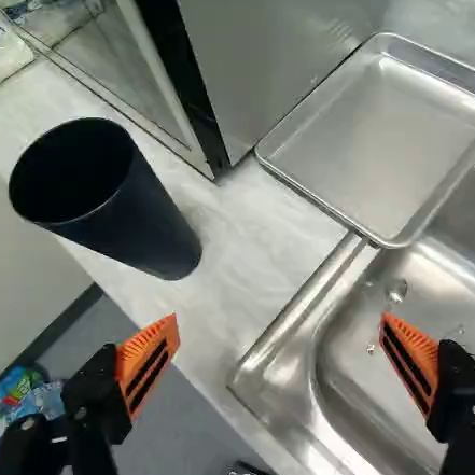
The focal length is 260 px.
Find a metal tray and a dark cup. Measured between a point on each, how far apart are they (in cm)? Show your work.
Metal tray: pixel (390, 131), depth ~ 37.6 cm
Dark cup: pixel (84, 184), depth ~ 22.3 cm
Difference in the image plane ~ 35.7 cm
Depth difference = 37.6 - 22.3 = 15.3 cm
Distance = sqrt(difference in the image plane**2 + depth difference**2) = sqrt(35.7**2 + 15.3**2) = 38.8 cm
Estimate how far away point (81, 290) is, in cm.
116.5
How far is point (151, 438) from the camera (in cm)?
101.4
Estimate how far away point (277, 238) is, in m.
0.329
